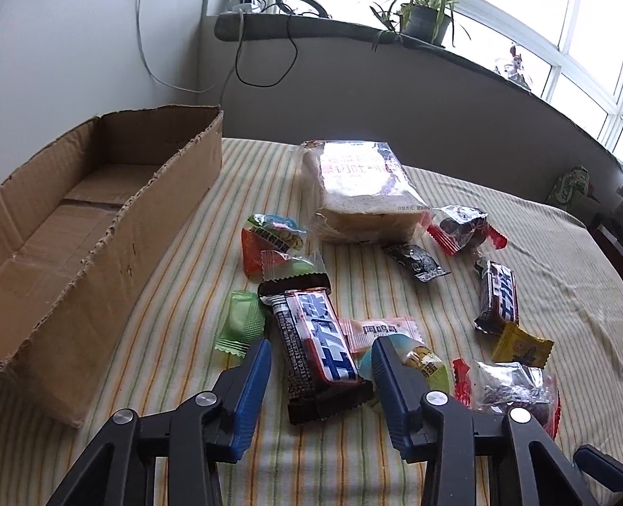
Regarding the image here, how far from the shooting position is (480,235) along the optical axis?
0.723 ft

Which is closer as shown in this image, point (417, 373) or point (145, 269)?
point (417, 373)

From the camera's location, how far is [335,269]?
193mm

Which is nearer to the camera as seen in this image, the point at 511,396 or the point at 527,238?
the point at 511,396

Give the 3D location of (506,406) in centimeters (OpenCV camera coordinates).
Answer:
(9.7, 7.5, 10.4)

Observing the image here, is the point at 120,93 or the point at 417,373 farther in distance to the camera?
the point at 120,93

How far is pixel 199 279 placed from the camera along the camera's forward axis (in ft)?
0.552

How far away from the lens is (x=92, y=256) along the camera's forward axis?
89 mm

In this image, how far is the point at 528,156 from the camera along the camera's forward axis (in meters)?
0.653

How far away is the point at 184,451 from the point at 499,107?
87.2 centimetres

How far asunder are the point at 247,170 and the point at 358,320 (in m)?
0.190

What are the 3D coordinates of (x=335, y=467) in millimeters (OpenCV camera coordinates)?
(10, 91, 98)

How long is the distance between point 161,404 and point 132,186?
0.202m

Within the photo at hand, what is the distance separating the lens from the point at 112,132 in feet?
0.789

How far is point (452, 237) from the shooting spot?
21.2 cm

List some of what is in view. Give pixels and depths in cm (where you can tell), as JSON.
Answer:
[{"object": "empty cardboard box", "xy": [69, 239]}, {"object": "green candy", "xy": [240, 326], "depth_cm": 14.2}, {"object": "red-edged bag", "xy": [512, 392], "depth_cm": 10.8}, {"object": "potted plant", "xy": [423, 19]}, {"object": "yellow packet", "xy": [522, 347], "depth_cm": 14.0}, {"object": "bagged bread loaf", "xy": [365, 192], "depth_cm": 20.8}]

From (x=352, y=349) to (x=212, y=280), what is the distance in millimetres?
93

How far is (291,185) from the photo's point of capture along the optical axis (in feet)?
0.861
